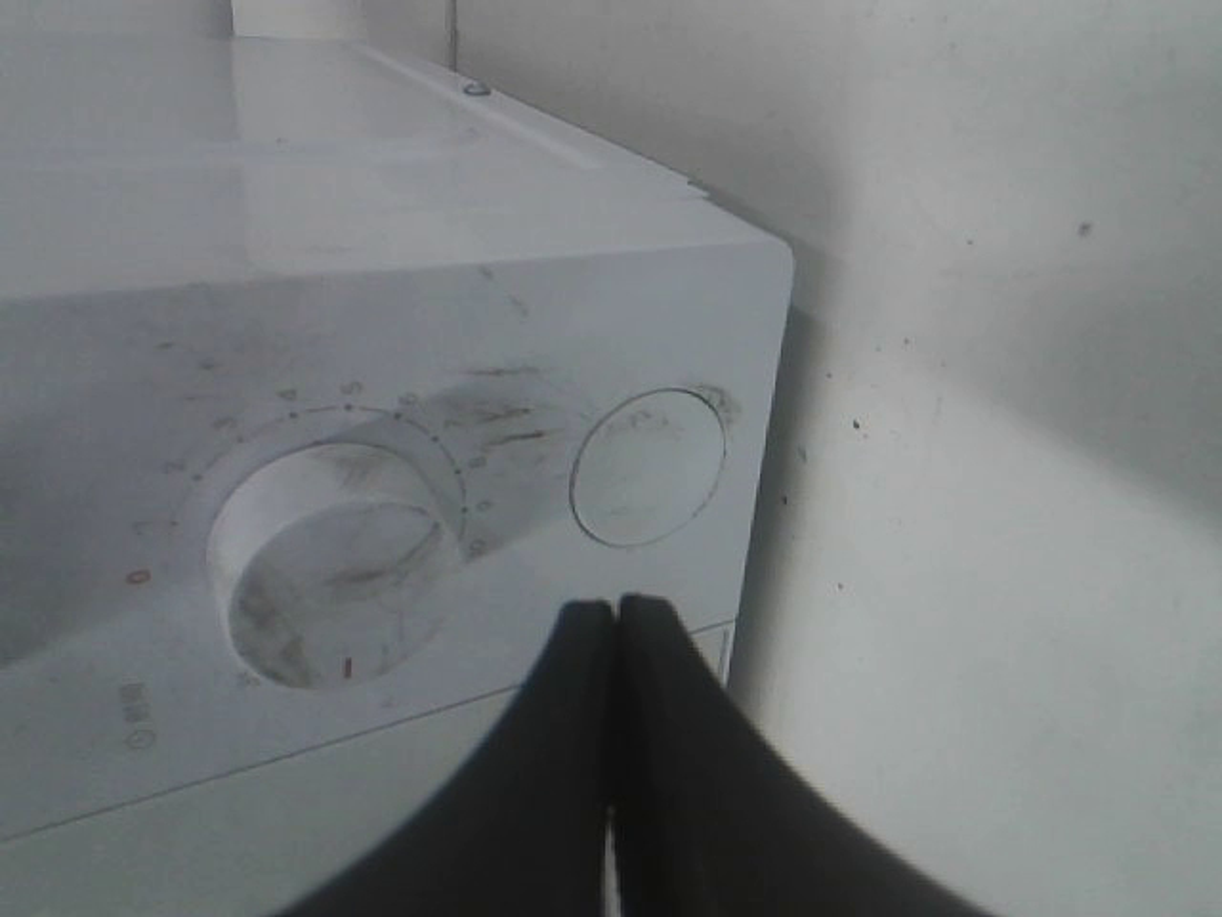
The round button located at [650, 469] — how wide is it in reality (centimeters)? roughly 3.6 centimeters
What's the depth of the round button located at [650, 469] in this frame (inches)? Close to 7.5 inches.
